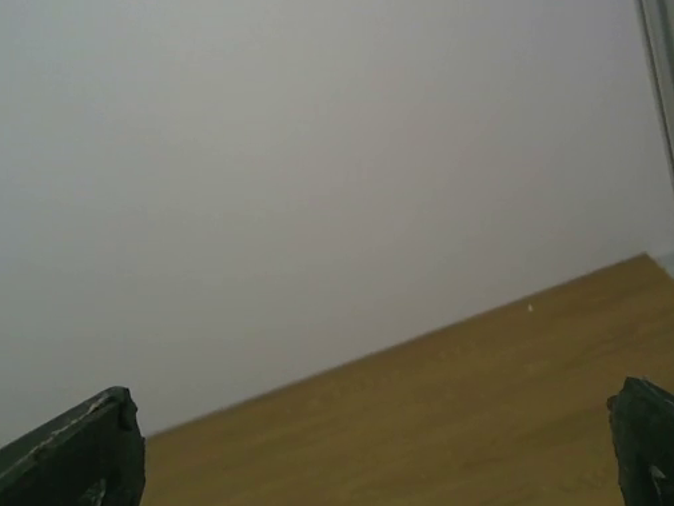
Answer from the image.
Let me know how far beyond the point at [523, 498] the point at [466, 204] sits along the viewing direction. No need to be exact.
Around 17 cm deeper.
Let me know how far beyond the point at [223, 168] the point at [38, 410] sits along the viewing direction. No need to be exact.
Around 22 cm deeper.
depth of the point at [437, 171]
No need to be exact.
Close to 65 cm.
